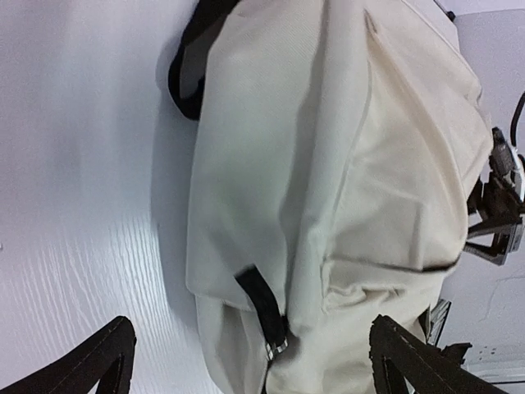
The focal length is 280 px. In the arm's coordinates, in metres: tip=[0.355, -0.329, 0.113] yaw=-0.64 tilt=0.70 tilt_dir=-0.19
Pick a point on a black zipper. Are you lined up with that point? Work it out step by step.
Black zipper: pixel (262, 300)
Where the gripper would land, going straight down: (188, 275)
Offset right in the picture ~ 0.022 m
Offset up in the picture ~ -0.006 m
Picture right, in the arm's axes = (cos(yaw), sin(yaw)) = (cos(-0.64), sin(-0.64)) = (0.802, -0.597)
Picture up, in the arm's axes = (-sin(yaw), cos(yaw)) = (0.597, 0.802)
Move = offset right * picture right + offset up * picture up = 0.022 * (0.802, -0.597) + (-0.006) * (0.597, 0.802) = (0.014, -0.018) m
Goal = tip + move = (0.355, -0.329) + (0.014, -0.018) = (0.369, -0.347) m
Length of the move = sqrt(0.014**2 + (-0.018)**2) = 0.023 m
Lined up (within 0.02 m)? 0.023 >= 0.02, so no
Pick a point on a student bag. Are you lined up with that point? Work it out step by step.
Student bag: pixel (328, 163)
Where the gripper would land, going straight down: (188, 275)
Offset right in the picture ~ 0.050 m
Offset up in the picture ~ 0.058 m
Picture right, in the arm's axes = (cos(yaw), sin(yaw)) = (cos(-0.64), sin(-0.64)) = (0.802, -0.597)
Picture up, in the arm's axes = (-sin(yaw), cos(yaw)) = (0.597, 0.802)
Move = offset right * picture right + offset up * picture up = 0.050 * (0.802, -0.597) + 0.058 * (0.597, 0.802) = (0.075, 0.017) m
Goal = tip + move = (0.355, -0.329) + (0.075, 0.017) = (0.430, -0.312) m
Length of the move = sqrt(0.075**2 + 0.017**2) = 0.077 m
Lined up (within 0.02 m)? 0.077 >= 0.02, so no
